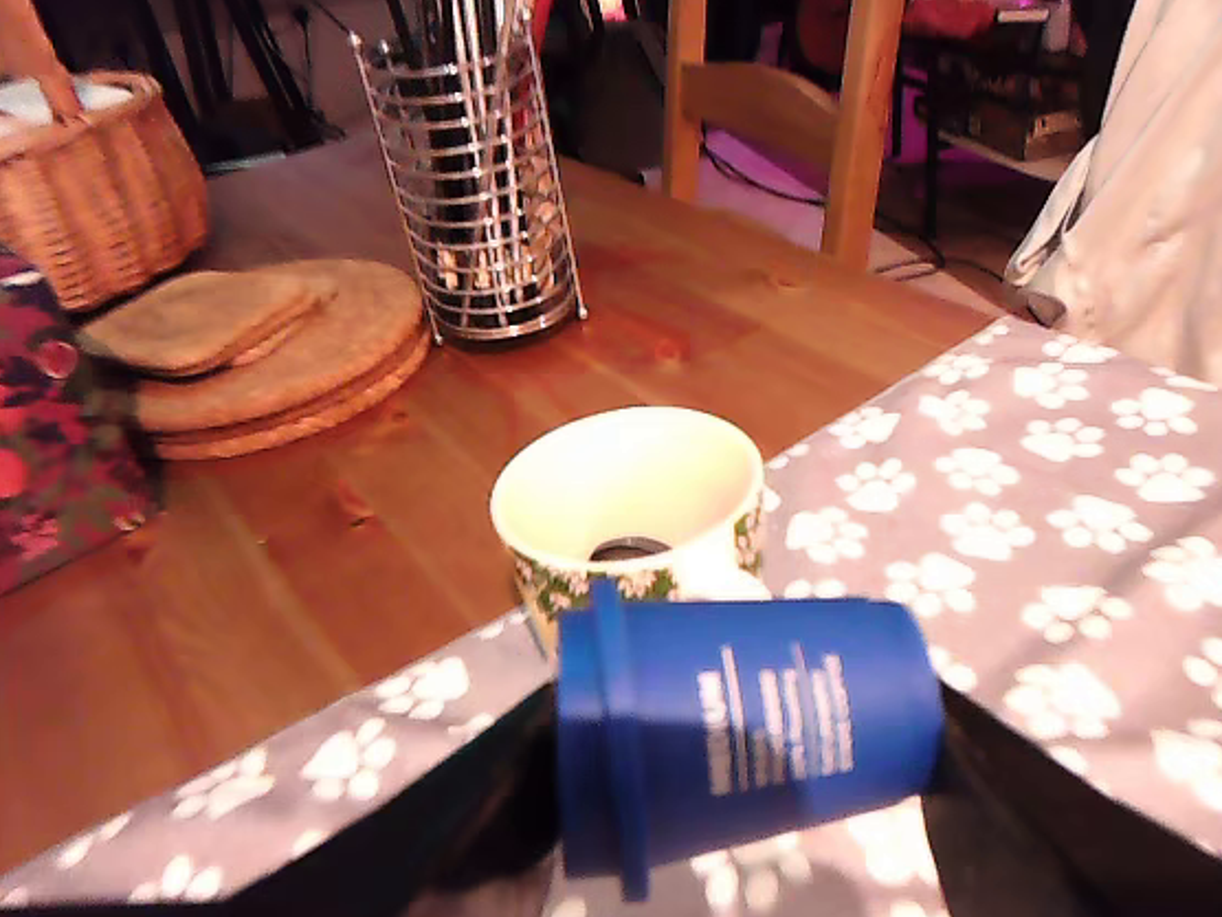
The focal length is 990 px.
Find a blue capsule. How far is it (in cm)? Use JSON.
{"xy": [748, 733], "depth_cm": 10.3}
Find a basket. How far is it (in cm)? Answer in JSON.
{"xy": [89, 183], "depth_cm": 61.4}
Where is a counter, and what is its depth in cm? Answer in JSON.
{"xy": [319, 590], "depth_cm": 40.2}
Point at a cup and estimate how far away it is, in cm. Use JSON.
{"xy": [623, 502], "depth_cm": 34.5}
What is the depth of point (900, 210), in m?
2.709
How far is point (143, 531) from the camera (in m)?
0.452
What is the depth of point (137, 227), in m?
0.646
